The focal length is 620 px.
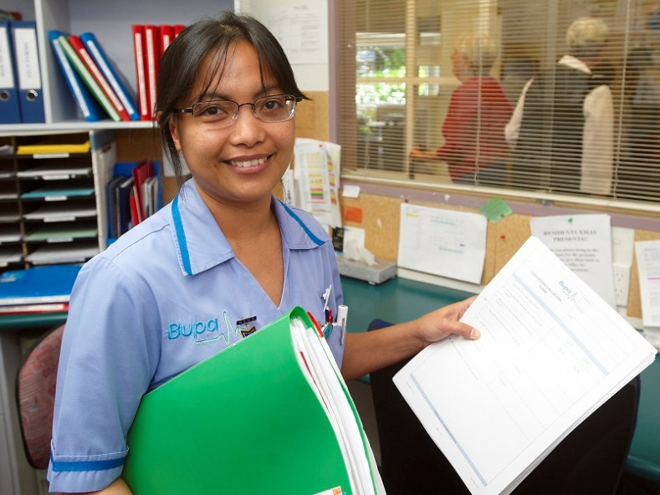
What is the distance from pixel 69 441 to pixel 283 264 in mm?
423

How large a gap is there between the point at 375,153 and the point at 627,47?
0.83 m

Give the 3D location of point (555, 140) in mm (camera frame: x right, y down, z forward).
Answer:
(628, -297, 1717)

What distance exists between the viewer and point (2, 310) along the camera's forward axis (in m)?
1.82

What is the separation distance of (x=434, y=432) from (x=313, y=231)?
1.34 ft

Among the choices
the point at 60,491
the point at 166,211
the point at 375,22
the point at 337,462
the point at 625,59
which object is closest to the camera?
the point at 337,462

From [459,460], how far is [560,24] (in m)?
1.22

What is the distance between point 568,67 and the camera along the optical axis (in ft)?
5.42

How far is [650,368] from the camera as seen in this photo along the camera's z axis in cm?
144

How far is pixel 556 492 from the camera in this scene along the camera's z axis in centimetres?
100

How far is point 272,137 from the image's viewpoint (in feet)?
3.09

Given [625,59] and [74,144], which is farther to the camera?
[74,144]

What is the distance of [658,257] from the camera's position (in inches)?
61.4

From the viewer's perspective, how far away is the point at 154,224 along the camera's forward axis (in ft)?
3.07

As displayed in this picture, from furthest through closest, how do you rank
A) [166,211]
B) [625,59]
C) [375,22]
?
[375,22], [625,59], [166,211]

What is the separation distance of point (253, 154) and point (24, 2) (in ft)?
6.19

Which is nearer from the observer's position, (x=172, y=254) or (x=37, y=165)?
(x=172, y=254)

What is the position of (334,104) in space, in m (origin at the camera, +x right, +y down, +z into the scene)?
(0.01, -0.49, 2.09)

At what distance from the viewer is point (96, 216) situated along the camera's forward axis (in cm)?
220

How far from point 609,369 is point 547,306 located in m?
0.13

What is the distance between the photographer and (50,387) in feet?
4.70

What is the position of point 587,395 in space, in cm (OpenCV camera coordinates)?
(36, 21, 86)

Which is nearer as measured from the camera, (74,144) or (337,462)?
(337,462)
